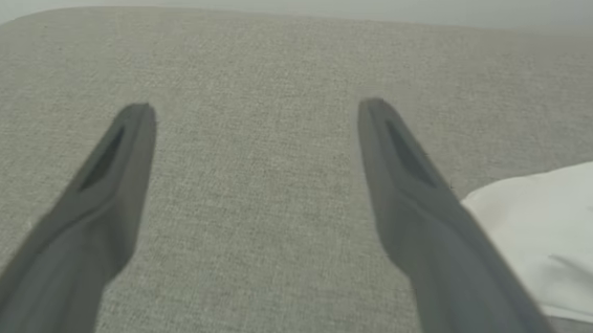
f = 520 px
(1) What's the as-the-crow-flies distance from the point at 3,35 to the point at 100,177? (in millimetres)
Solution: 416mm
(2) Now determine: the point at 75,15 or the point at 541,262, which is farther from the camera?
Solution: The point at 75,15
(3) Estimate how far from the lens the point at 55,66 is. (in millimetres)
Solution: 359mm
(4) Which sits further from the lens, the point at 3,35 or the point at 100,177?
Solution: The point at 3,35
